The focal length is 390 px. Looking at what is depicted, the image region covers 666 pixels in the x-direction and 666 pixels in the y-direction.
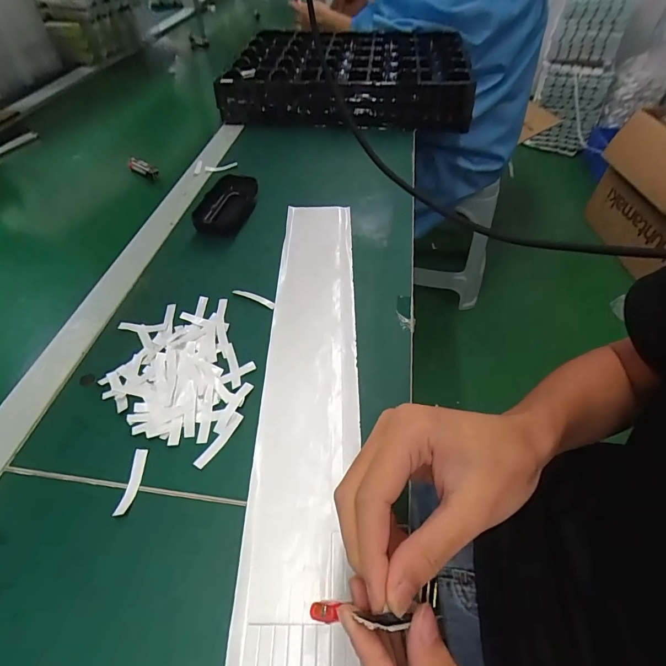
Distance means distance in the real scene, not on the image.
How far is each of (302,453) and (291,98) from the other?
593 millimetres

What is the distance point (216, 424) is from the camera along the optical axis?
309 millimetres

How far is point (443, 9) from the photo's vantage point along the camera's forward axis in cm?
77.2

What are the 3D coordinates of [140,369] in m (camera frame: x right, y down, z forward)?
(-0.167, 0.031, 0.341)

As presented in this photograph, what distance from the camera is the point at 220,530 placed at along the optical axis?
0.914ft

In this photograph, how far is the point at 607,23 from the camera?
78.52 inches

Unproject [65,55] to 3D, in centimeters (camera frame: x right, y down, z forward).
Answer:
(-63.2, -65.7, 92.5)

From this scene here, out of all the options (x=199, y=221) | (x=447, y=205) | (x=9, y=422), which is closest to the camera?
(x=9, y=422)

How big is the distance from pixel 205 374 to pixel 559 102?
2738 mm

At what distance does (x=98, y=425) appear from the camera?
1.006 feet

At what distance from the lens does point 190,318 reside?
0.374 metres

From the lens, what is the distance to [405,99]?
2.109 ft

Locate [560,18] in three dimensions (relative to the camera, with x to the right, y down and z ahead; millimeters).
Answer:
(1214, -1676, 2082)

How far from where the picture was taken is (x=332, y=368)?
0.340 metres

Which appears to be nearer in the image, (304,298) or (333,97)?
(304,298)

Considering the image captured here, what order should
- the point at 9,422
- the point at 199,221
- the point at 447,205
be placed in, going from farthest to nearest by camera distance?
the point at 447,205
the point at 199,221
the point at 9,422

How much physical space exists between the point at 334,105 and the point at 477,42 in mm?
469

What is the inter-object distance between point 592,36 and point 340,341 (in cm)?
267.1

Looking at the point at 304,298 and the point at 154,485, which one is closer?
the point at 154,485

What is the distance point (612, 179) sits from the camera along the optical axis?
66.81 inches

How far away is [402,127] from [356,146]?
86 millimetres

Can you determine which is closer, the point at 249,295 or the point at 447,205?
the point at 249,295

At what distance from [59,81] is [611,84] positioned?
2.618 metres
